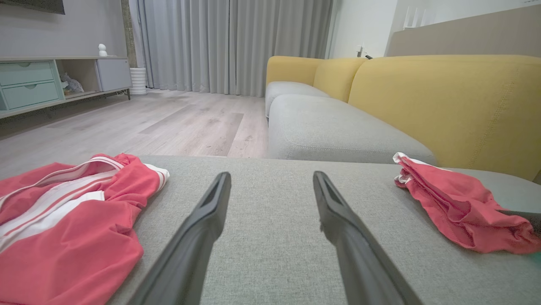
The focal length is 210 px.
> Compare the depth of point [317, 75] and point [381, 54]. Which is farther?
That's point [317, 75].
> Compare the depth of point [416, 23] and point [166, 84]. Which is farther?
That's point [166, 84].
> Compare the depth of point [203, 25] and point [71, 144]. Which is farther?
That's point [203, 25].
> Give me the depth of point [364, 154]. In m, please.
I'd say 0.67 m.
> I need the actual distance from point [166, 84] to point [381, 54], not the on-screen one. In m, please.
Approximately 3.34 m.
> What's the spatial distance between point [317, 75] and point [71, 144] in m?
Straight line: 2.47 m.
> Measure point [416, 23] to point [364, 154], straight line. In m, please.
Approximately 1.63 m.
